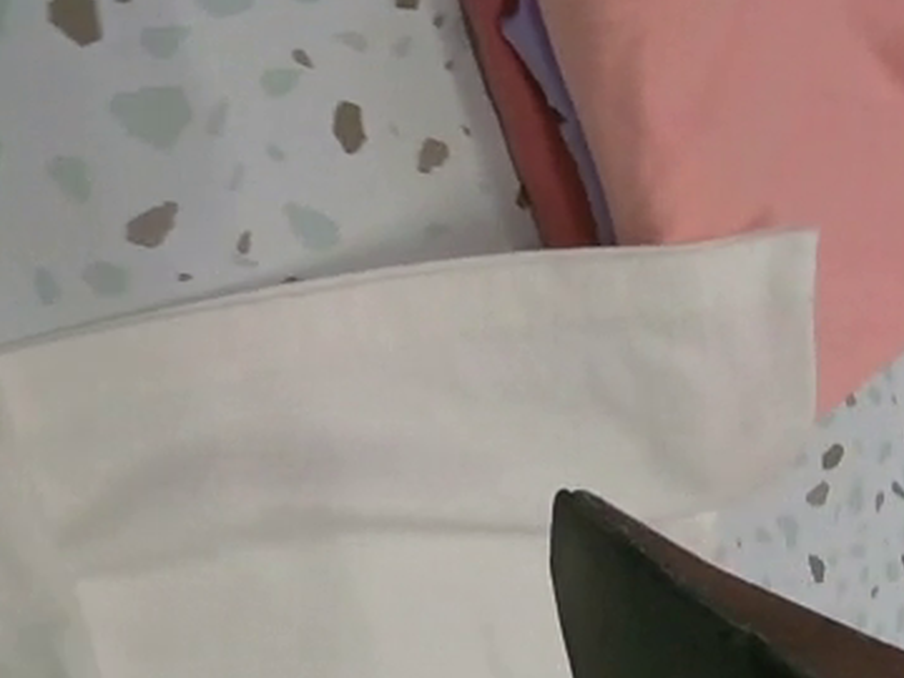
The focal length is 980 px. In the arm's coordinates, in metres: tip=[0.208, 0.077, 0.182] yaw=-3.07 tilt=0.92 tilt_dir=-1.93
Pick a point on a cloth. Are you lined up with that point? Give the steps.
Cloth: at (759, 21)
Spot straight below the gripper: (2, 411)
Gap right in the image ≈ 0.263 m
Gap up in the image ≈ 0.142 m
Image right, in the arm's axes = (cos(yaw), sin(yaw)) = (cos(-3.07), sin(-3.07)) = (-0.997, -0.072)
Image up, in the arm's axes = (-sin(yaw), cos(yaw)) = (0.072, -0.997)
Move = gap right × image right + gap up × image up = 0.263 × (-0.997, -0.072) + 0.142 × (0.072, -0.997) = (-0.252, -0.161) m
Goal = tip + move = (0.208, 0.077) + (-0.252, -0.161) = (-0.044, -0.084) m
Distance to move = √((-0.252)² + (-0.161)²) = 0.299 m
Lined up (within 0.02 m)? 0.299 ≥ 0.02, so no
